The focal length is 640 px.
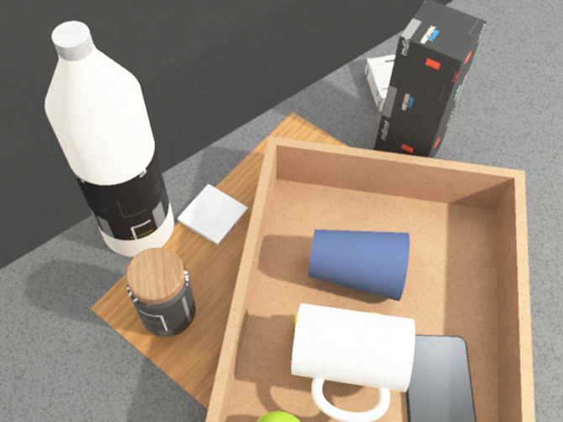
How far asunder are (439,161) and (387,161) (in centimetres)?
6.0

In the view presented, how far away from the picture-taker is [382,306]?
73.1cm

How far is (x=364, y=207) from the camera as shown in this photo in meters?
0.800

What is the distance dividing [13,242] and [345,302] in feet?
3.279

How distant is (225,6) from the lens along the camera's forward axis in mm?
1877

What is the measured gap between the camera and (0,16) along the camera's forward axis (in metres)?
1.845

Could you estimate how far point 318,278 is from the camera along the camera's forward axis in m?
0.710

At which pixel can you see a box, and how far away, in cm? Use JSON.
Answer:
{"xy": [427, 79], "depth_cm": 68.5}

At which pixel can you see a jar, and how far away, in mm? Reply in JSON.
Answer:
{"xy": [161, 291], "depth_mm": 626}

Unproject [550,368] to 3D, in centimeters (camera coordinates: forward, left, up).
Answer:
(70.0, -29.2, -17.2)

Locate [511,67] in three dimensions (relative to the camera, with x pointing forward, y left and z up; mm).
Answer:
(934, -334, 209)

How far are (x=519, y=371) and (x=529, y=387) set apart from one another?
0.018 meters

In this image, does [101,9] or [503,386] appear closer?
[503,386]

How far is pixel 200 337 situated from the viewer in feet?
2.331

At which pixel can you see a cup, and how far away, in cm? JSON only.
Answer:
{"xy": [361, 260], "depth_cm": 68.5}

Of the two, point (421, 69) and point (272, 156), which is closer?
point (421, 69)

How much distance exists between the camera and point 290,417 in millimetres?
617

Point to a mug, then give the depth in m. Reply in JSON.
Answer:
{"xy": [353, 354], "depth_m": 0.602}

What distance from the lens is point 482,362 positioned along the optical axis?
698 millimetres

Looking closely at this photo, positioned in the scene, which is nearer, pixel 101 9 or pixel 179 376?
pixel 179 376

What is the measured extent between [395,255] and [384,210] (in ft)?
0.417
